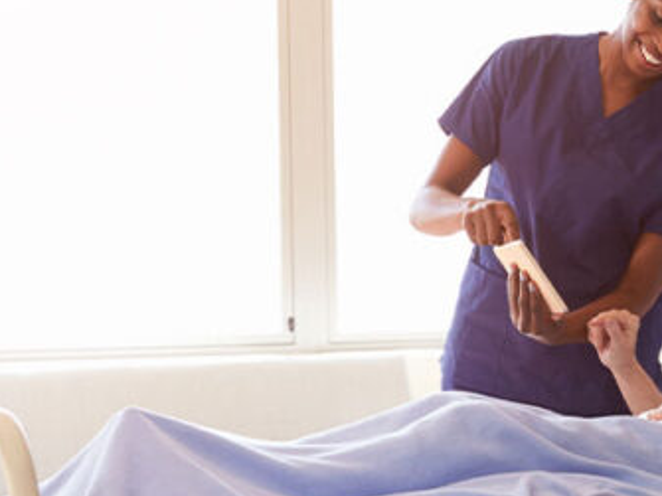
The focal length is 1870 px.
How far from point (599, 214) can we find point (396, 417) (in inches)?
27.0

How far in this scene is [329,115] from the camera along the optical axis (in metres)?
5.10

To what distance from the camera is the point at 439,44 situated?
5.24 meters

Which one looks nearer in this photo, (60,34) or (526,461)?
(526,461)

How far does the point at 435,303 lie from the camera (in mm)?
5229

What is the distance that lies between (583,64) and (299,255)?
7.11 feet

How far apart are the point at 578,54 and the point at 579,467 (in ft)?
3.10

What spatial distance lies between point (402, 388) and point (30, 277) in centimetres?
100

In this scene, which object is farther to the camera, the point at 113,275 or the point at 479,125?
the point at 113,275

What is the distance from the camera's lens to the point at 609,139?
9.75ft

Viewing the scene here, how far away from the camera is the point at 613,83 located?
2.98 meters

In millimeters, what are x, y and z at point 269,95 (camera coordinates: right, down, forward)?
(-160, -407, 5112)

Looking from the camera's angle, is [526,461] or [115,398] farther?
[115,398]

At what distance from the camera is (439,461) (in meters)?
2.27

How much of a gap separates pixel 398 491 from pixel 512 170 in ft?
3.07

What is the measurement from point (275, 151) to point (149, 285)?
1.61 feet

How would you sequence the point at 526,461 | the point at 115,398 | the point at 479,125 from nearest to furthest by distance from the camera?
1. the point at 526,461
2. the point at 479,125
3. the point at 115,398

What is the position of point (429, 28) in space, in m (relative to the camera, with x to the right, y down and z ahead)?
(0.27, -0.61, 5.24)

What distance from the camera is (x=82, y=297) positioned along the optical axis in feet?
16.4

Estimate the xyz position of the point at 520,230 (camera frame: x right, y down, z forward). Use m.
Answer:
(0.31, -0.03, 3.07)

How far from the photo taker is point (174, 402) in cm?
459

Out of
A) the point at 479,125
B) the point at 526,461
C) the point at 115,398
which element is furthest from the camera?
the point at 115,398

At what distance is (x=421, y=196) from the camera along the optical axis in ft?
10.00
